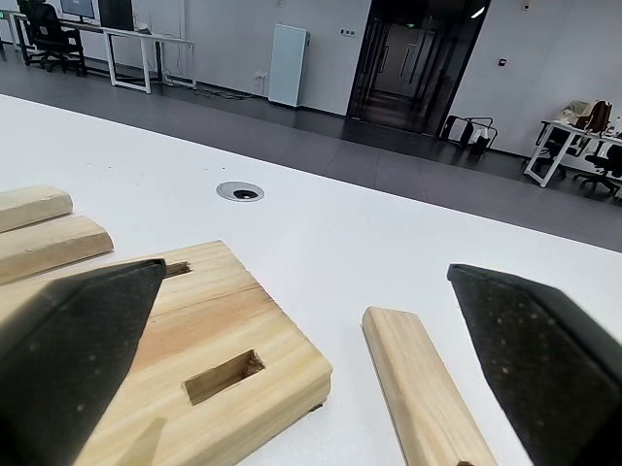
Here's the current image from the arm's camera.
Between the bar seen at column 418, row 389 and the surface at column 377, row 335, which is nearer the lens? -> the bar seen at column 418, row 389
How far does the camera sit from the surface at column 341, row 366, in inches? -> ~6 in
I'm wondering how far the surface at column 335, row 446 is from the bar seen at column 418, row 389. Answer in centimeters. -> ~4 cm
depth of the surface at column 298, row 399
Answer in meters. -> ~0.12 m
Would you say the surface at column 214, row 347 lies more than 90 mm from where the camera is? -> yes
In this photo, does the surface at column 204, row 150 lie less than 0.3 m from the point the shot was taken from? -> no
